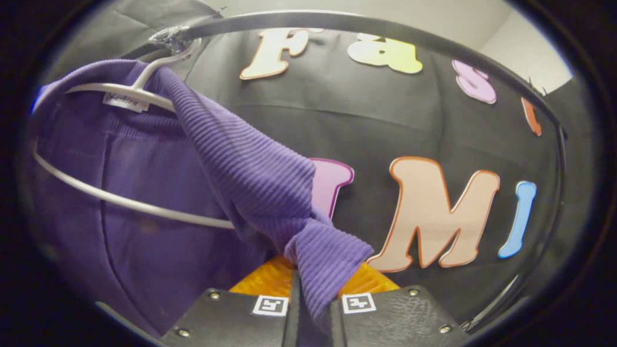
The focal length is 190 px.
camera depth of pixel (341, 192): 41 centimeters
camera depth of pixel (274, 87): 50 centimeters
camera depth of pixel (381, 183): 39 centimeters
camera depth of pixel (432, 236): 34 centimeters
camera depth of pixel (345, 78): 46 centimeters
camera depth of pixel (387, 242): 37 centimeters
